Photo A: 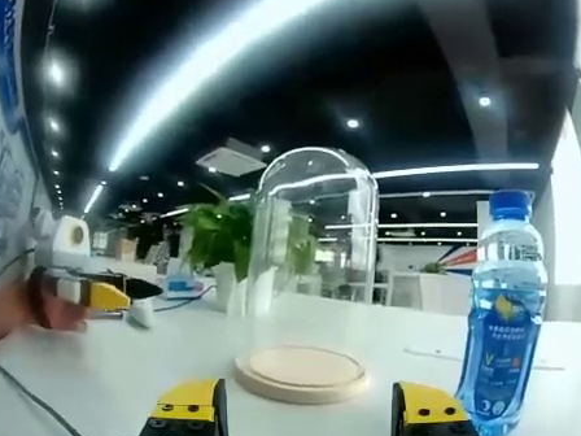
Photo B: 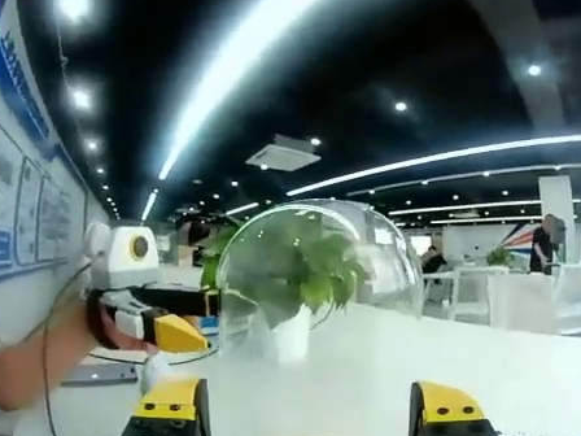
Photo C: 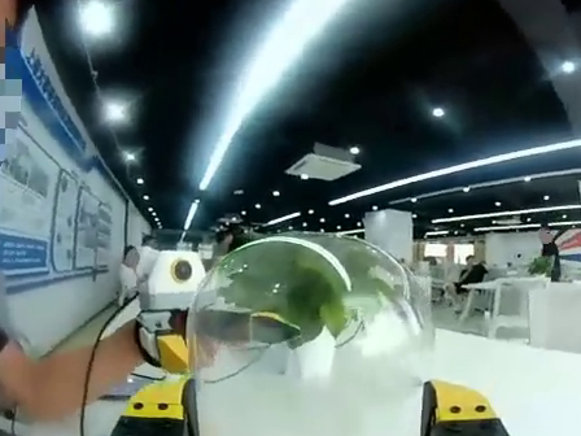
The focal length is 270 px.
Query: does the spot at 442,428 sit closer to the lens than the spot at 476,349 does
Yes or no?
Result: yes
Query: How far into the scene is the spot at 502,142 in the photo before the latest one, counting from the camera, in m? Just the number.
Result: 2.90
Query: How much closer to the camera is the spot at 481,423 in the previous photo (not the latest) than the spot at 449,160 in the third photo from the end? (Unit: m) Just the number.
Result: 3.50
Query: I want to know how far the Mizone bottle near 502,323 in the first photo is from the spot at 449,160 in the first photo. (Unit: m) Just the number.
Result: 4.18
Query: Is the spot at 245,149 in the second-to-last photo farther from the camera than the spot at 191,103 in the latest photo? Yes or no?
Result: yes
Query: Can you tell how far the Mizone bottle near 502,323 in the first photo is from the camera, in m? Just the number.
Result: 0.14
